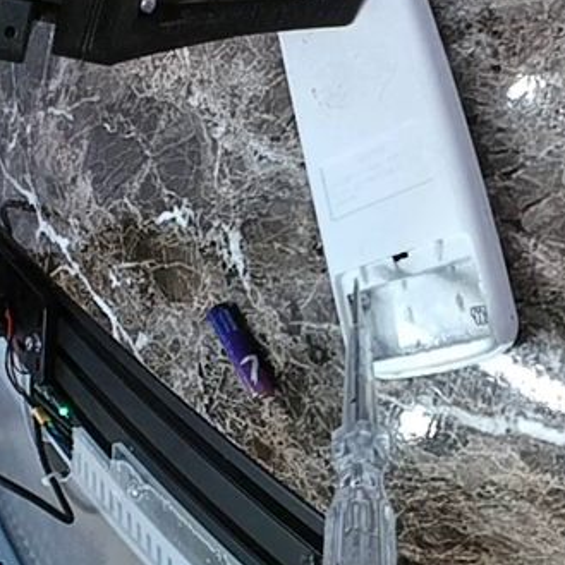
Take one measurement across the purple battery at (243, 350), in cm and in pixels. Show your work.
True span: about 4.3 cm
Endpoints: (218, 304), (266, 394)
Apparent span = sqrt((266 - 218)^2 + (394 - 304)^2) = 102 px
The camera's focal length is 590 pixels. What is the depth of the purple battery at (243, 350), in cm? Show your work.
Distance = focal length * true span / apparent span = 590 * 4.3 / 102 = 24.9 cm
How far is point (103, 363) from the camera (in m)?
0.323
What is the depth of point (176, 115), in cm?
25.7
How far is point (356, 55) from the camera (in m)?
0.168
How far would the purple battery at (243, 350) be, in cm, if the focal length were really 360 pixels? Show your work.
Distance = focal length * true span / apparent span = 360 * 4.3 / 102 = 15.2 cm
